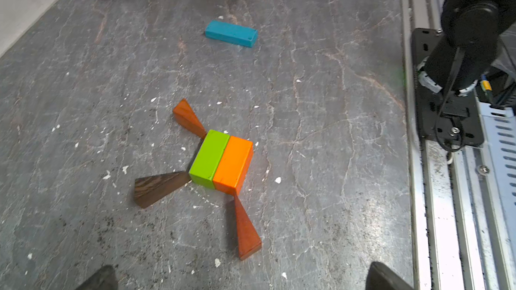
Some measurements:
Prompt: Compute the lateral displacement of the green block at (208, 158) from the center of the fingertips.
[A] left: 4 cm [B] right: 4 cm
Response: A

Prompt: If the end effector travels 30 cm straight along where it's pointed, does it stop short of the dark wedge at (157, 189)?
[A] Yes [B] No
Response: B

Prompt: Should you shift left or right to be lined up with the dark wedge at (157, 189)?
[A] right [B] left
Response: B

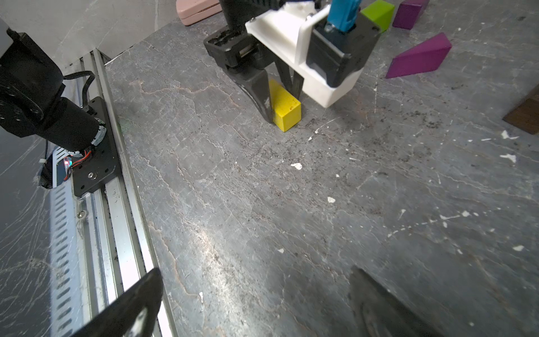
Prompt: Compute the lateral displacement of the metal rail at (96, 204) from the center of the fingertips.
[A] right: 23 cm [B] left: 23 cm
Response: B

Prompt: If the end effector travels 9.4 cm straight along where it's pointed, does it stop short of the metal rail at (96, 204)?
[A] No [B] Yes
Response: B

